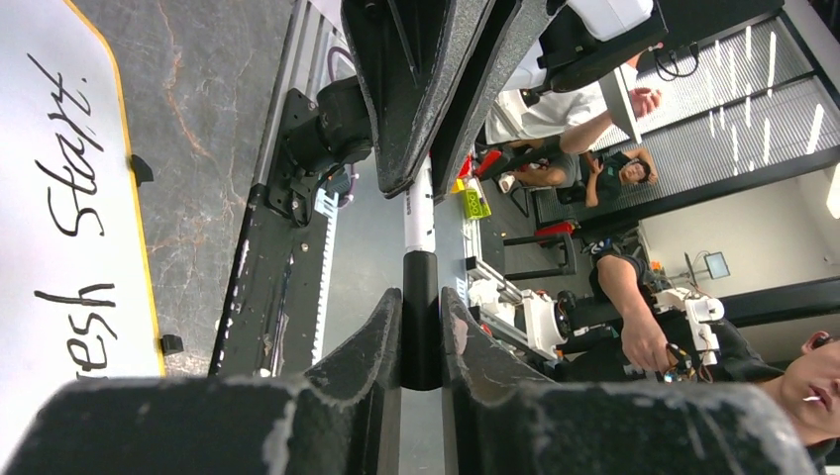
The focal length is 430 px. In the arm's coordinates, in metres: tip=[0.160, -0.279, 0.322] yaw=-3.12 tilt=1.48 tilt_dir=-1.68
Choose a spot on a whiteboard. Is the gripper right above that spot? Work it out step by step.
Whiteboard: at (77, 322)
Where the gripper would land: (76, 396)
Error right in the picture ≈ -0.038 m
Error up in the picture ≈ 0.027 m
Picture right, in the arm's axes = (cos(yaw), sin(yaw)) = (cos(-3.12), sin(-3.12)) = (-1.000, -0.022)
Picture up, in the arm's axes = (-sin(yaw), cos(yaw)) = (0.022, -1.000)
Move = error right × picture right + error up × picture up = -0.038 × (-1.000, -0.022) + 0.027 × (0.022, -1.000) = (0.039, -0.026) m
Goal = tip + move = (0.160, -0.279) + (0.039, -0.026) = (0.199, -0.305) m
Length of the move = √(0.039² + (-0.026)²) = 0.047 m
Lined up (within 0.02 m)? 0.047 ≥ 0.02, so no
